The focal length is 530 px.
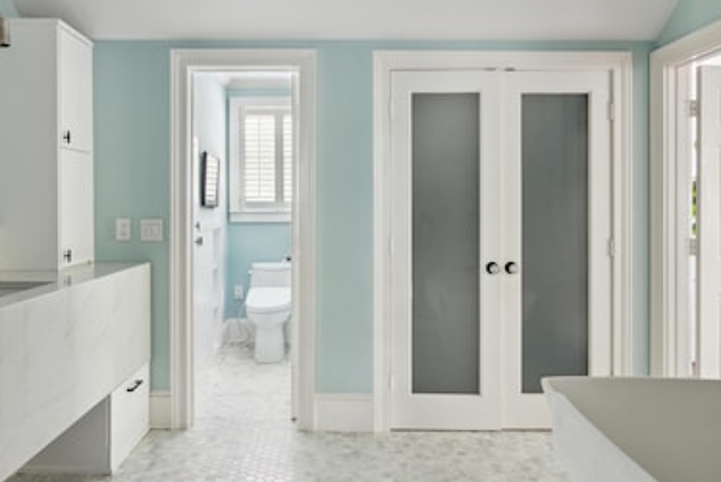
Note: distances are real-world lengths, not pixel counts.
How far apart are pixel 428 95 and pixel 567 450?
1909 millimetres

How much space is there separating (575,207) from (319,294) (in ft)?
4.91

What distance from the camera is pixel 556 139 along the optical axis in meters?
2.96

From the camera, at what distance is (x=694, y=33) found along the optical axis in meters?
2.50

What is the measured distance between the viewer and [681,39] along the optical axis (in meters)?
2.62

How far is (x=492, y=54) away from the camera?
113 inches

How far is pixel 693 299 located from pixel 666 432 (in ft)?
4.12

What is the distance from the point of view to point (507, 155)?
9.66ft

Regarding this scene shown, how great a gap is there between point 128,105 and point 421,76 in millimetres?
1600

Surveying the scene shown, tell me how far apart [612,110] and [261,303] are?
2.70 metres

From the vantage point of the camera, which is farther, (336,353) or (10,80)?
(336,353)

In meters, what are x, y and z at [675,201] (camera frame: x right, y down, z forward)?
(1.62, -0.21, 2.81)

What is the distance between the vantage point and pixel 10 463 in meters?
1.64

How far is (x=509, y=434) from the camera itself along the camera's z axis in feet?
9.81

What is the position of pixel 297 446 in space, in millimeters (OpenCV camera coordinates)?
(-328, 1047, 2806)

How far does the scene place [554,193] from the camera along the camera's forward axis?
2.98 meters

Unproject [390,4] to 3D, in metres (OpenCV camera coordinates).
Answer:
(0.15, -1.21, 2.66)

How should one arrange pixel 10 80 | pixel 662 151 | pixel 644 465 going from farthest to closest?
1. pixel 662 151
2. pixel 10 80
3. pixel 644 465

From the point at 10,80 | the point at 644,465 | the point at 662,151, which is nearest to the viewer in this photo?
the point at 644,465

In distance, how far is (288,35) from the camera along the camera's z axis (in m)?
2.80

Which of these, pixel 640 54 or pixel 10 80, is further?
pixel 640 54

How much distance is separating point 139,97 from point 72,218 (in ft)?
2.43
